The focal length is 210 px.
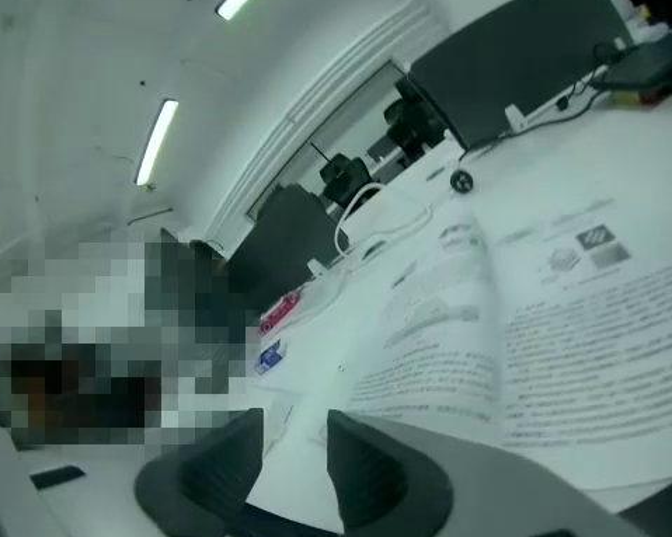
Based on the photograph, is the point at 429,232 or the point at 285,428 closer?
the point at 285,428

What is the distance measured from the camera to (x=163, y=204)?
3.304m

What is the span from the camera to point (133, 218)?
2.920m

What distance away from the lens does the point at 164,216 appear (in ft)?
11.251

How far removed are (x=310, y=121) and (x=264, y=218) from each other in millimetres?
3151

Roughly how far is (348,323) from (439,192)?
14.73 inches

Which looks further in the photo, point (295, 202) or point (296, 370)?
point (295, 202)

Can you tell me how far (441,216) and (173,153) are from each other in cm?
411.9

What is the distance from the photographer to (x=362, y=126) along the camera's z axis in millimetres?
3171

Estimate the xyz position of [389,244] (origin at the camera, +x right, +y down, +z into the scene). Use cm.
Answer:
(11.3, -5.1, 45.9)

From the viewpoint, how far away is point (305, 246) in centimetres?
62.1

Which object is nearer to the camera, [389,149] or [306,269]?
[306,269]

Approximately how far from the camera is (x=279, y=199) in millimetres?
565

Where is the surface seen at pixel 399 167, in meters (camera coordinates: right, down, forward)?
(0.874, -1.372, 2.845)

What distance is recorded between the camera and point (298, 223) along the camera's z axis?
59.2cm

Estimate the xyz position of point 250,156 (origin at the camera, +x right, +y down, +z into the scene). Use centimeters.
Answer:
(-121.1, -173.3, 291.3)

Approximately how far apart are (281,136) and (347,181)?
146.8cm

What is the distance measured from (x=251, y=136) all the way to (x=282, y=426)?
3.539m

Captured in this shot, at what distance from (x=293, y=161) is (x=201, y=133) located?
1558 mm

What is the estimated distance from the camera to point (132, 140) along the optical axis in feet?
6.396

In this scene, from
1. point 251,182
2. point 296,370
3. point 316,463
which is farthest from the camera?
point 251,182

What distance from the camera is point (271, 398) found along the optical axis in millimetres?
284

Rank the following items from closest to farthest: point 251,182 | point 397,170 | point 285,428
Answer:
point 285,428
point 397,170
point 251,182
